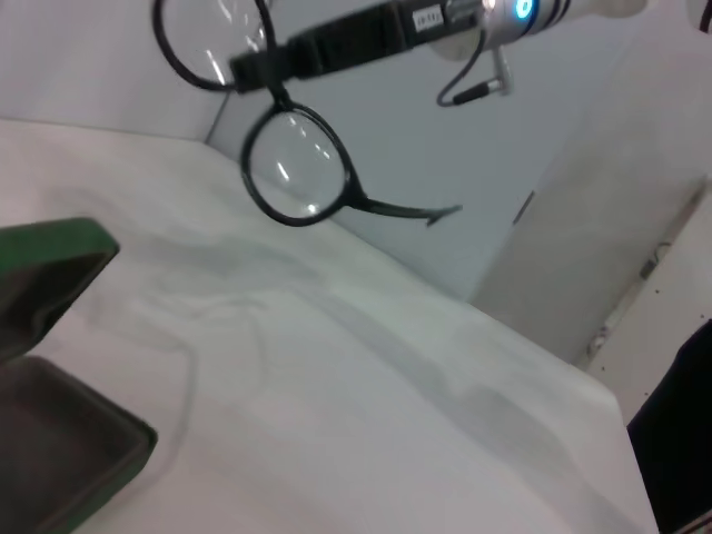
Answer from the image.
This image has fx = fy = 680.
Query: How far are point (277, 347) and point (76, 421) from each other in cm? A rough figure will do.
Result: about 18 centimetres
Query: Who is nearer to the camera, point (76, 421) or point (483, 187)?
Result: point (76, 421)
Query: What's the depth of point (68, 119) in this frame in cm? A rough figure will do.
Result: about 62 centimetres
Query: Of point (190, 137) and point (615, 226), is the latter farther from the camera? (Y/N)
Result: Y
Query: Find the depth of point (277, 347). Answer in cm. A rough figure will do.
Result: about 43 centimetres
Query: Where along the depth axis is point (352, 411), counting from the camera in cm? A rough figure will do.
Result: about 40 centimetres
